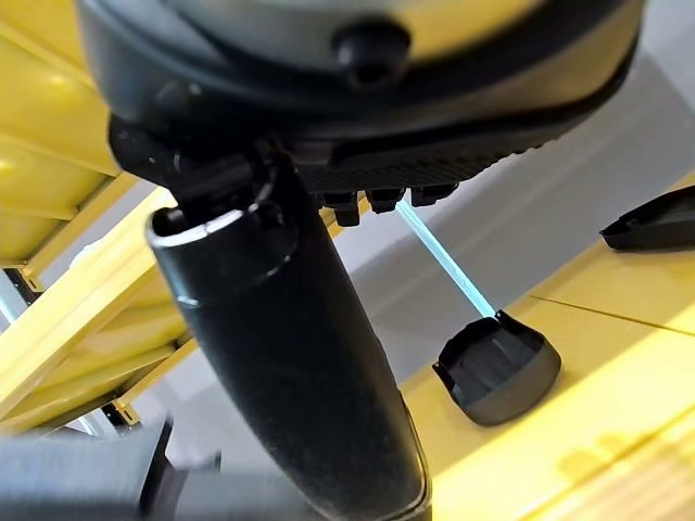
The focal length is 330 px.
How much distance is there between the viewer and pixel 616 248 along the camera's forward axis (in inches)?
21.76

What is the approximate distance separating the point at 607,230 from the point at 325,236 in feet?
2.223

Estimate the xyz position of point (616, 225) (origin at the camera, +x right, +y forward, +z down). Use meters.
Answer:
(0.453, 0.556, -0.073)

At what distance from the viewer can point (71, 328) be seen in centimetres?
28.9

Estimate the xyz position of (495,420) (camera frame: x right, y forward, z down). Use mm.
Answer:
(169, 377, 176)

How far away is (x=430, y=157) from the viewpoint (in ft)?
0.212

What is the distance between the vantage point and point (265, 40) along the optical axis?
0.142 ft

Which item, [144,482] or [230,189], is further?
[144,482]

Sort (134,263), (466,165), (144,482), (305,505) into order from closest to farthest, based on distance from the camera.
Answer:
(466,165) → (305,505) → (144,482) → (134,263)

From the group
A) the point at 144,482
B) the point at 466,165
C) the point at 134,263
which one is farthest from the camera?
the point at 134,263

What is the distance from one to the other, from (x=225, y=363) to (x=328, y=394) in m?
0.022

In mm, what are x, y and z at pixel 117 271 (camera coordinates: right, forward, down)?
(-199, 280, 3)

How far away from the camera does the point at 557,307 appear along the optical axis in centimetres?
52.9

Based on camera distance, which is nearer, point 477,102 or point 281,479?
point 477,102

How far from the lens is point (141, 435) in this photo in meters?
0.174

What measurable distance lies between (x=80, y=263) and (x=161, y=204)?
0.314 feet

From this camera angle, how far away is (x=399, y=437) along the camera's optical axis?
8.2 cm

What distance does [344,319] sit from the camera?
67 millimetres

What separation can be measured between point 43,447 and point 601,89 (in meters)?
0.244

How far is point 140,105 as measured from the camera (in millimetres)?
50

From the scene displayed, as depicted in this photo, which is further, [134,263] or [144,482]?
[134,263]

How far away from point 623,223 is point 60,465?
0.736m

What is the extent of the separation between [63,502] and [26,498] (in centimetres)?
1.5
